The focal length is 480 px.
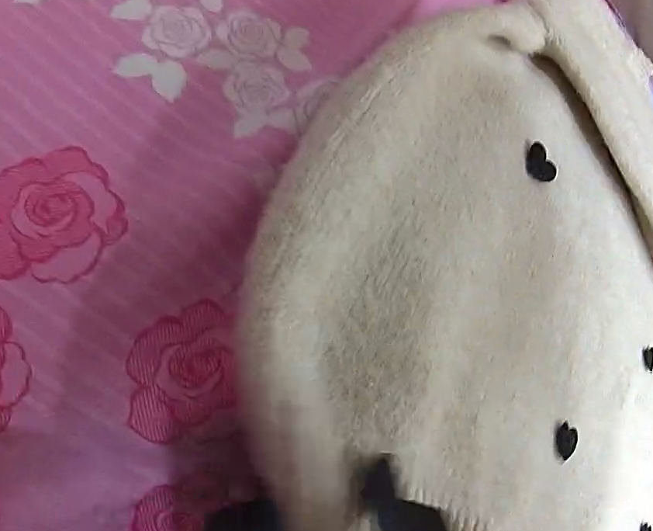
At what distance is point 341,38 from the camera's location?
0.162 meters

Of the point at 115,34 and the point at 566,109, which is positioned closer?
the point at 115,34

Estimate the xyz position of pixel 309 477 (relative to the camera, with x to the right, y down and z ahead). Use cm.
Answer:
(-0.4, 4.6, 9.8)

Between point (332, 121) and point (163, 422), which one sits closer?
point (163, 422)

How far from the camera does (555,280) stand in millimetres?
182

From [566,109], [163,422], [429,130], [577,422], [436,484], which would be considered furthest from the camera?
[566,109]

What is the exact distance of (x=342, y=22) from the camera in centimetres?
16.5

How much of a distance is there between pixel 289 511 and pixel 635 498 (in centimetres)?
23.2

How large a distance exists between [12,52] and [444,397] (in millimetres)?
159

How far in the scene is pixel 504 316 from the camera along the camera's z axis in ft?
0.516

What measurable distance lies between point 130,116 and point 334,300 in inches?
2.88

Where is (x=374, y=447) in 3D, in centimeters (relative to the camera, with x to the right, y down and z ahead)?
(1.2, 4.6, 11.5)

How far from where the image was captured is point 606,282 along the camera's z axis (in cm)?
21.4

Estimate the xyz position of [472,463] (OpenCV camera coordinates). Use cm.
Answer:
(4.6, 6.1, 13.5)

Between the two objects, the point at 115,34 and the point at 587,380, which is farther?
the point at 587,380

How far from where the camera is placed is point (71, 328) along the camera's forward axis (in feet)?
0.313

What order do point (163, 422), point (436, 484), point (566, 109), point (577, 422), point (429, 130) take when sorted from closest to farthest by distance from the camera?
point (163, 422) < point (436, 484) < point (429, 130) < point (577, 422) < point (566, 109)

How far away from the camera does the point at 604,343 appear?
0.203m

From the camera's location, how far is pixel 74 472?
0.087m

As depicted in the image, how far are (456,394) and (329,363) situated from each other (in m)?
0.046

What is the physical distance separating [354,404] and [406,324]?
2.8 cm

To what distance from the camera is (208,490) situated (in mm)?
102

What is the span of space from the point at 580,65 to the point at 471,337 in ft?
0.648
